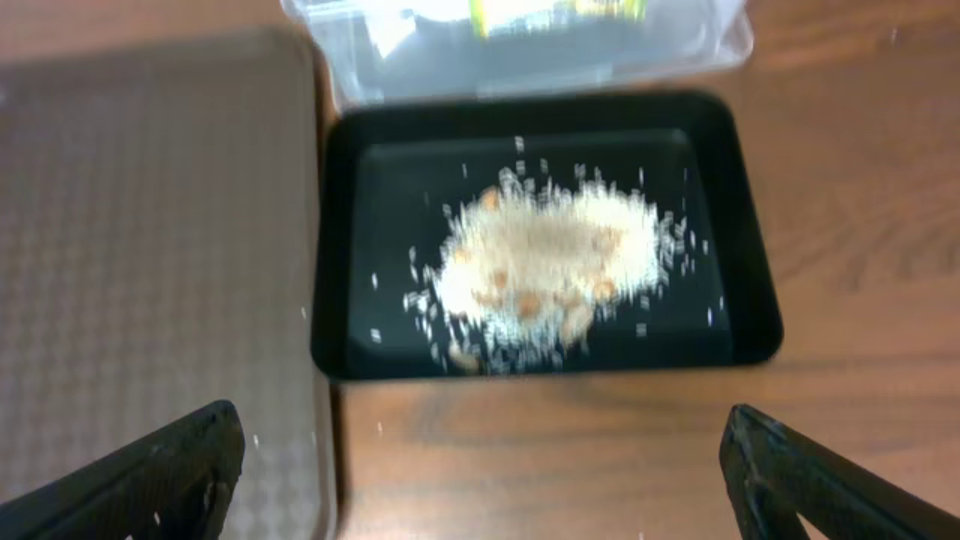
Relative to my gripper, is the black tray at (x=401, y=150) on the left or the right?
Left

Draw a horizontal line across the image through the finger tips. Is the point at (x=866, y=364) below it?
No

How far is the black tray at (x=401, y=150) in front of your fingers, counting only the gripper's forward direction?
Approximately 29.3cm

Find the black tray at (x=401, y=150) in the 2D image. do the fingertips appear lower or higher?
Lower

